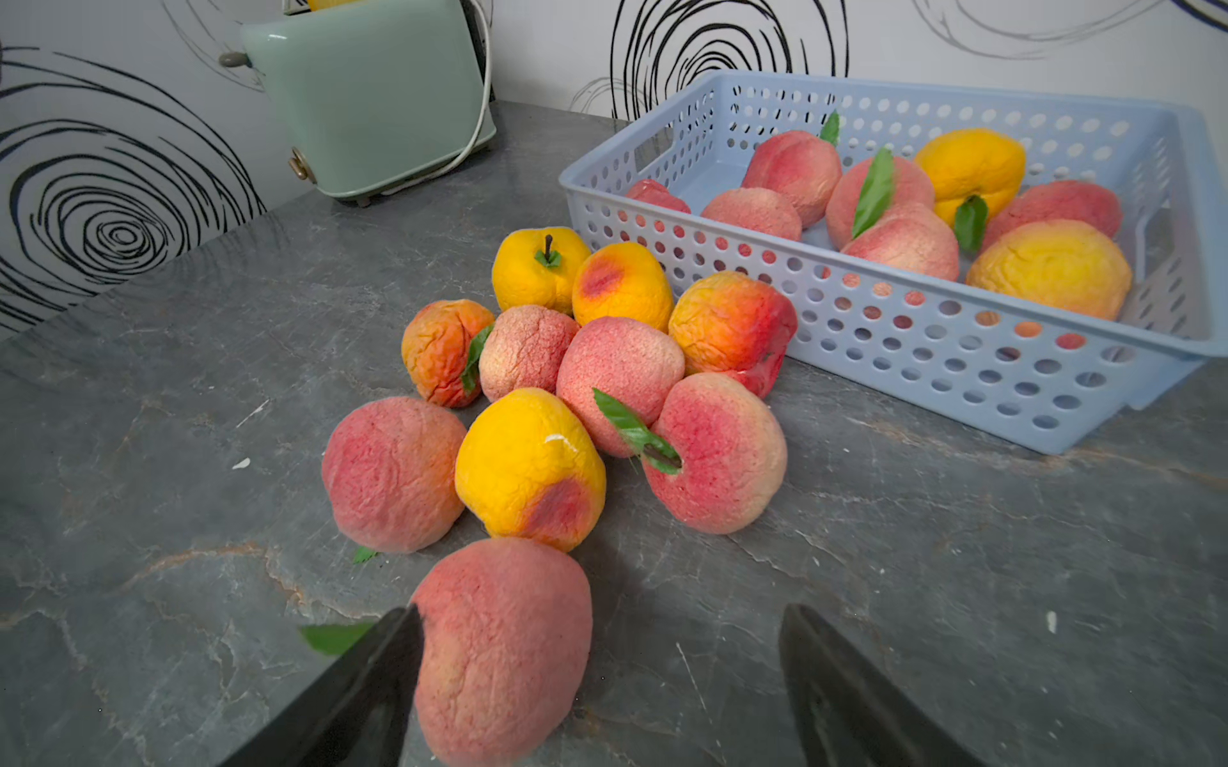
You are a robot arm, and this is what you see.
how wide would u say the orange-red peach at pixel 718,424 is Roughly 6 cm.
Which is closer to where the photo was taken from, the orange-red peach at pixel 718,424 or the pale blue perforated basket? The orange-red peach.
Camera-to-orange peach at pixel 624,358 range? Roughly 21 cm.
